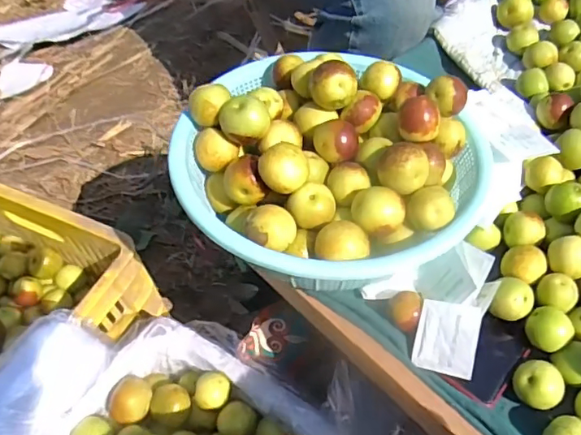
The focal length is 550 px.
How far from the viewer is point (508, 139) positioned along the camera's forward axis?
1.695 ft

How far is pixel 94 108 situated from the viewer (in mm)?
1187

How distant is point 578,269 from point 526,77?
0.260m

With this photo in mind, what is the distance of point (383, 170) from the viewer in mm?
428

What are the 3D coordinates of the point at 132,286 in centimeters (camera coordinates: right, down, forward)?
(-19.6, 8.5, 69.6)

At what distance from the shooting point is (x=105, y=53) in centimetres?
137.2

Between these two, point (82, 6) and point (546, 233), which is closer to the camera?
point (546, 233)

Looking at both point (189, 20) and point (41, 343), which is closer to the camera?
point (41, 343)

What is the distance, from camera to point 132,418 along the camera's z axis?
0.586 m

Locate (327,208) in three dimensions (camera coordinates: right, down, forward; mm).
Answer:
(30, -7, 432)

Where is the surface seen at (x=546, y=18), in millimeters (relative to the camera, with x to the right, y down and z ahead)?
(330, -258, 684)

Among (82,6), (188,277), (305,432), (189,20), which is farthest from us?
(82,6)

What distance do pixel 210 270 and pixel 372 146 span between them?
555 mm

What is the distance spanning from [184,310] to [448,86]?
2.027 feet

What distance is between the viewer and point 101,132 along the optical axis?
44.49 inches

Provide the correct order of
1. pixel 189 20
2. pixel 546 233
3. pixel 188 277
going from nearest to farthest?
pixel 546 233
pixel 188 277
pixel 189 20

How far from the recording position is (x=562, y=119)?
53.8cm

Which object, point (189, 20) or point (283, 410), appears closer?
point (283, 410)

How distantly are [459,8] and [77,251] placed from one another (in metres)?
0.598

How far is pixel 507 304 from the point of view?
0.431 meters

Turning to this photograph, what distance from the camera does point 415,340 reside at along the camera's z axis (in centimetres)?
44.5

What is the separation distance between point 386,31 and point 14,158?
0.834 m

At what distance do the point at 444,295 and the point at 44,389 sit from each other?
16.20 inches
